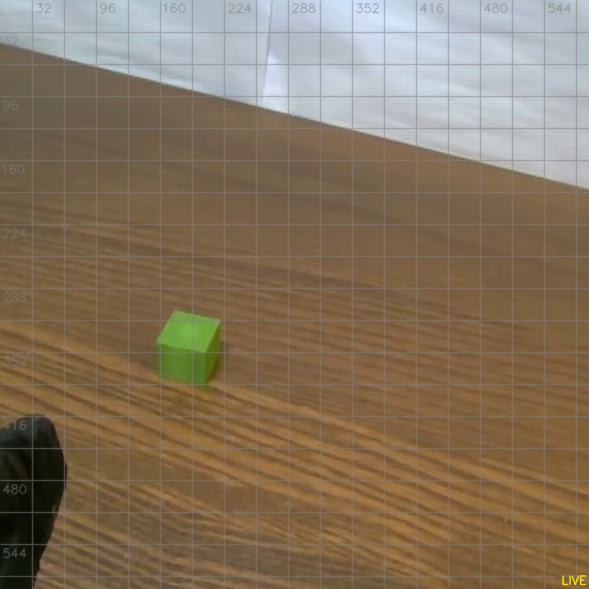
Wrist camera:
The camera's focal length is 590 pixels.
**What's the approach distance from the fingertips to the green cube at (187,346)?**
17.6 cm

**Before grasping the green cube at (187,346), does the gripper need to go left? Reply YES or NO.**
YES

